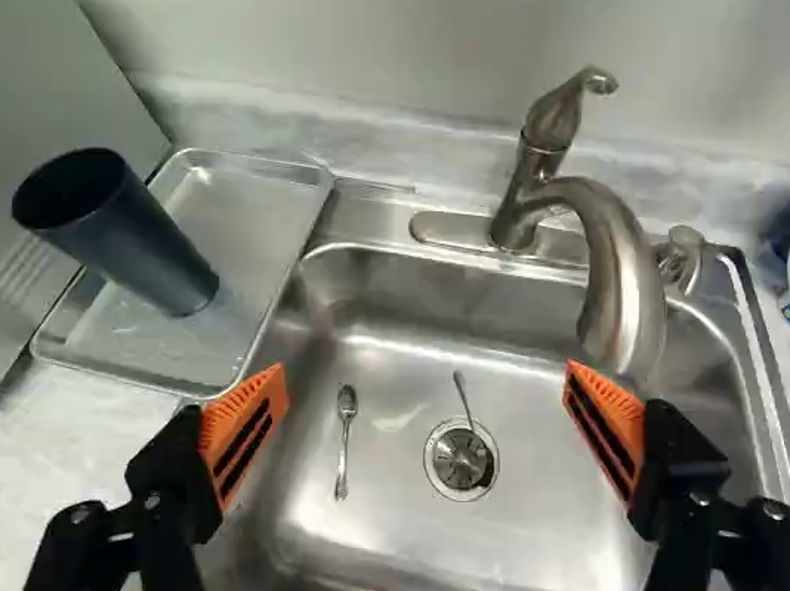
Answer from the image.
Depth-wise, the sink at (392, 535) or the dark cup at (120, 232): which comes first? the dark cup
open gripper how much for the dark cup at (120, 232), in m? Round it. 0.08 metres
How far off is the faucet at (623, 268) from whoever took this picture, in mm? 207 millimetres
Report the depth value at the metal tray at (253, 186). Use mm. 499 millimetres
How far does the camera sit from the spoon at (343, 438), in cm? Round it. 53 centimetres
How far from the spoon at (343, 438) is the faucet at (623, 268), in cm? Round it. 47 centimetres
